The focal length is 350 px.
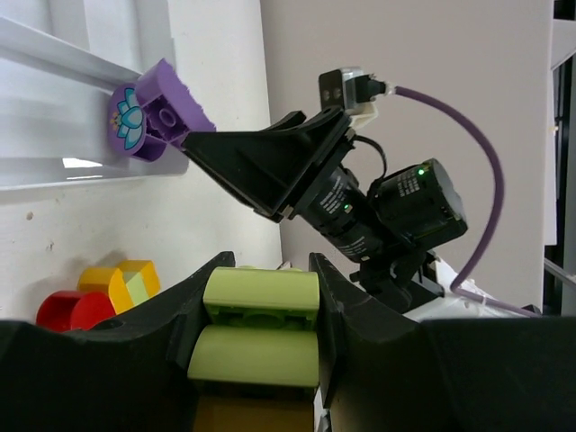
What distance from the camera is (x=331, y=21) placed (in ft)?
2.392

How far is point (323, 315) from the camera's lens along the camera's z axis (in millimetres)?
99

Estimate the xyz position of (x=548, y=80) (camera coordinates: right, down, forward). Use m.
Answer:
(0.489, -0.266, 0.659)

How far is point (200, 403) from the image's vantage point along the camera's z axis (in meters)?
0.090

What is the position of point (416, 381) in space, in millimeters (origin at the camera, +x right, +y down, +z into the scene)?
(15, 19, 42)

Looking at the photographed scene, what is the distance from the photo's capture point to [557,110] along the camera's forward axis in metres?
3.122

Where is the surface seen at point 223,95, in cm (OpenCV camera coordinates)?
(-10.2, -19.2, 53.8)

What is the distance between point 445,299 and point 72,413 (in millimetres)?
380

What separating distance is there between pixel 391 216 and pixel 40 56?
287 millimetres

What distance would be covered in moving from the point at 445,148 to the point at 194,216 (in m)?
0.540

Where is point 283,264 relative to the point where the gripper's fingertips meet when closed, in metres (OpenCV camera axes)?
(-0.009, 0.086, 0.690)

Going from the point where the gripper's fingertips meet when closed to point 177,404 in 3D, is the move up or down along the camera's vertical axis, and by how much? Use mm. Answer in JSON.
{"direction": "down", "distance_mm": 23}

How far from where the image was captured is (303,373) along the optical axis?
0.086 meters

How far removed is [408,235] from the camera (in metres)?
0.308

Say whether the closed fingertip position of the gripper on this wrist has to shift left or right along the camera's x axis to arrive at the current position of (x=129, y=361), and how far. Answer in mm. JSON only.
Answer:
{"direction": "left", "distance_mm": 18}

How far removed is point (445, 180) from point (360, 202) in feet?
0.240

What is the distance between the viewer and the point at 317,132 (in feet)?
0.878

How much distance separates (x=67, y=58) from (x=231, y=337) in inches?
10.24

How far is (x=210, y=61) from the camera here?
0.500 metres

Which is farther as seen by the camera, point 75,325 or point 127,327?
point 75,325

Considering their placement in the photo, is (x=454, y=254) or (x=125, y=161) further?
(x=454, y=254)

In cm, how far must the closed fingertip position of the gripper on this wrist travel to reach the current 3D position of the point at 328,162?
14.6

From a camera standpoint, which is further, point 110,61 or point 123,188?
point 123,188

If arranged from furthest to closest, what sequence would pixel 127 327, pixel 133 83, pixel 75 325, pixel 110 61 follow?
pixel 133 83 → pixel 110 61 → pixel 75 325 → pixel 127 327

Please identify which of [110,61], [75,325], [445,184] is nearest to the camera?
[75,325]

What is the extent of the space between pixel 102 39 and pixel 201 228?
0.237 meters

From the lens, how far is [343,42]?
2.399ft
